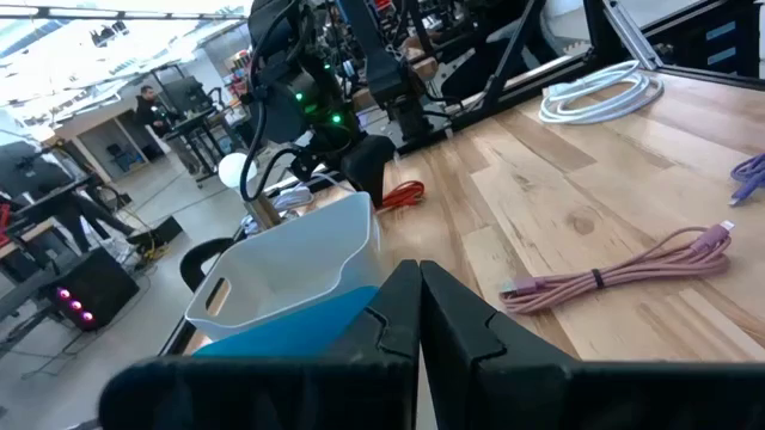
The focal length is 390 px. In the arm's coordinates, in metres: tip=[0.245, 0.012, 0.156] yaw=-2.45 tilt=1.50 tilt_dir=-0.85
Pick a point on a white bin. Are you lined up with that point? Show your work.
White bin: pixel (312, 258)
Where the gripper would land if lowered straight down: below the picture
Offset right in the picture ≈ -0.175 m
Offset up in the picture ≈ 0.339 m
Picture right, in the arm's axes = (cos(yaw), sin(yaw)) = (cos(-2.45), sin(-2.45)) = (-0.770, -0.638)
Picture up, in the arm's axes = (-sin(yaw), cos(yaw)) = (0.638, -0.770)
Move = offset right · picture right + offset up · picture up = -0.175 · (-0.770, -0.638) + 0.339 · (0.638, -0.770) = (0.351, -0.149) m
Target = tip + move = (0.245, 0.012) + (0.351, -0.149) = (0.596, -0.137) m
Length of the move = √(0.351² + (-0.149)²) = 0.381 m
Lined up (within 0.02 m)? 0.381 ≥ 0.02, so no
